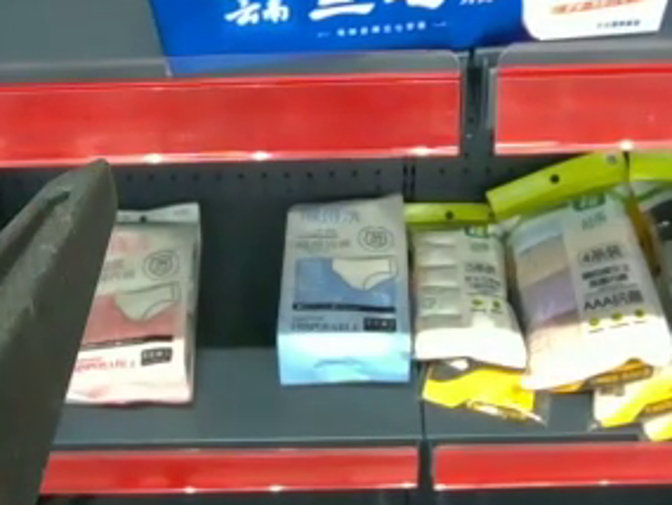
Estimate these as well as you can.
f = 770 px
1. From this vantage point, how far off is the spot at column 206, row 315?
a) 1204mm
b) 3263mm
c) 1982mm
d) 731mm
d) 731mm
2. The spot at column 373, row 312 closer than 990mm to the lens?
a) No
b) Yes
b) Yes
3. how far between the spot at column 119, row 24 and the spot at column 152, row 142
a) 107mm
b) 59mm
b) 59mm
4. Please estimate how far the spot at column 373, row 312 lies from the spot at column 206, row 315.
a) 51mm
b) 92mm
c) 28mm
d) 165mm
d) 165mm
